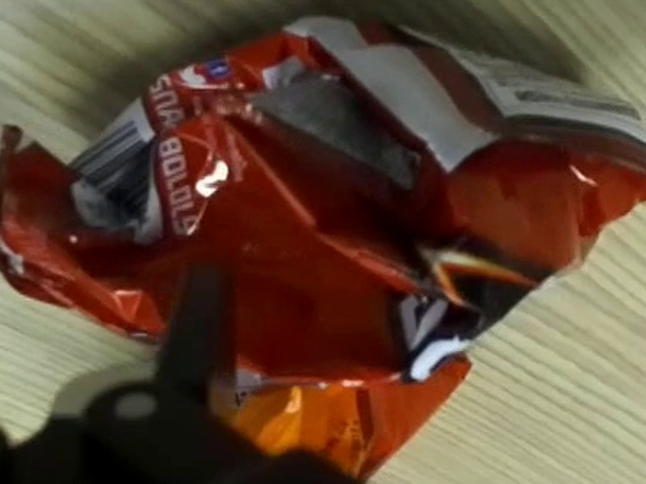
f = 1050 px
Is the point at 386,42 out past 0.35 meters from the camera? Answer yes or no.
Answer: No
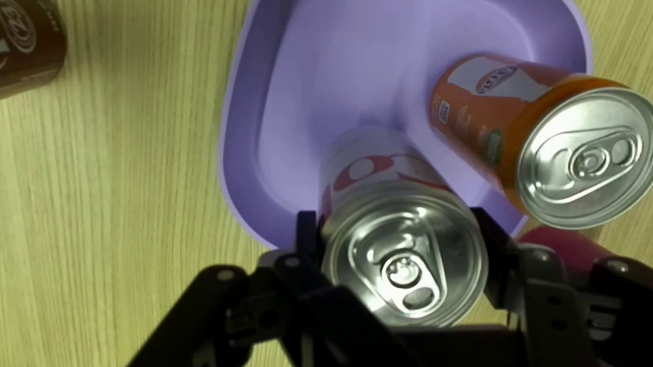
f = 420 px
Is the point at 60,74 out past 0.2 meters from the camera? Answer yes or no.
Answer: Yes
